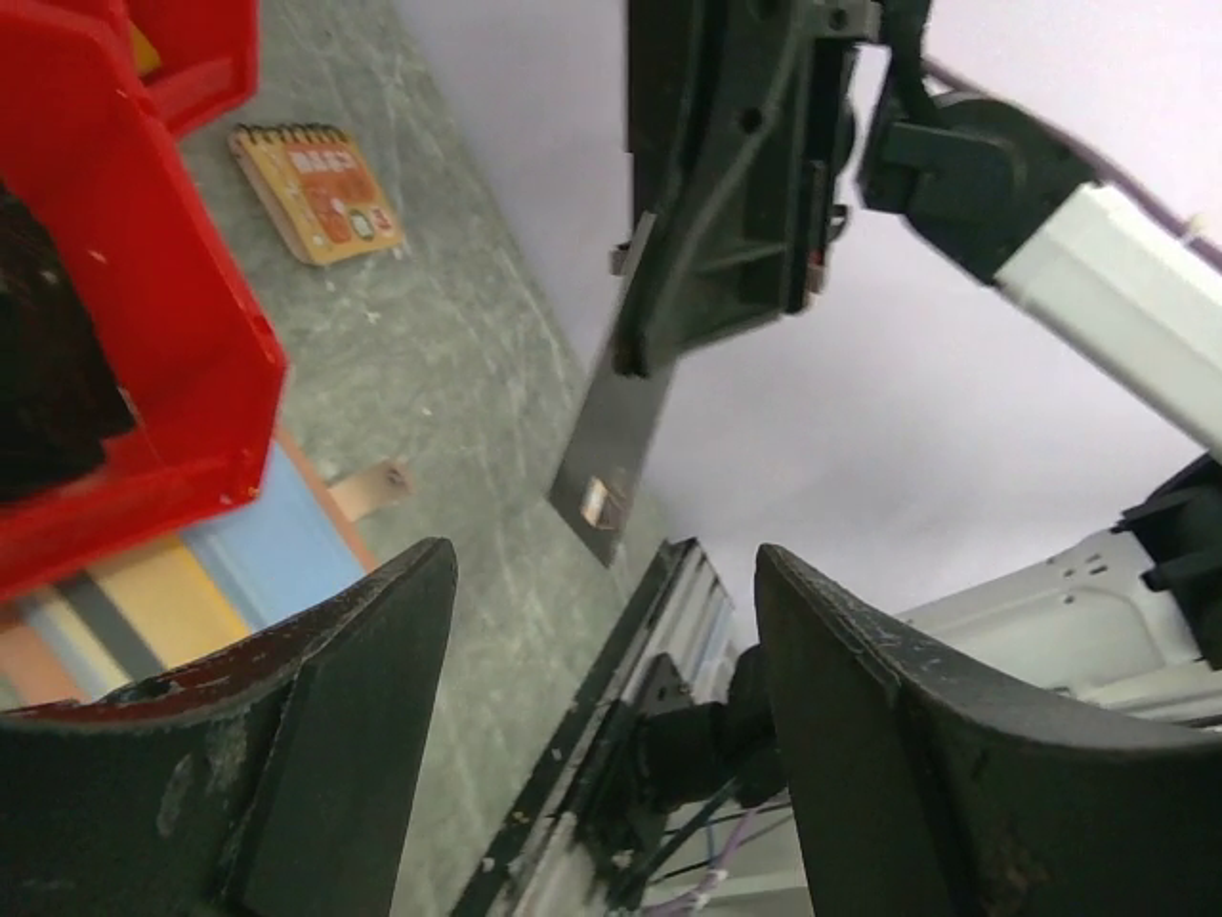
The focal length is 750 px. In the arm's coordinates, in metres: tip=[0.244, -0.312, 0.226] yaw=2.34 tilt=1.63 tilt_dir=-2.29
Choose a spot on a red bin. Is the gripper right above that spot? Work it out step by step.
Red bin: pixel (90, 161)
Where the gripper would land: (61, 793)
Offset right in the image ≈ -0.118 m, after correcting for the viewing angle (in raw pixels, the point is right of the landing spot)
Offset up in the image ≈ 0.184 m
Image right, in the arm's axes = (cos(yaw), sin(yaw)) = (cos(2.34), sin(2.34)) = (-0.696, 0.718)
Image up, in the arm's axes = (-sin(yaw), cos(yaw)) = (-0.718, -0.696)
Move = offset right * image right + offset up * image up = -0.118 * (-0.696, 0.718) + 0.184 * (-0.718, -0.696) = (-0.050, -0.213) m
Goal = tip + move = (0.244, -0.312) + (-0.050, -0.213) = (0.194, -0.525) m
Distance to move = sqrt((-0.050)^2 + (-0.213)^2) = 0.219 m
Lined up (within 0.02 m)? 0.219 >= 0.02, so no
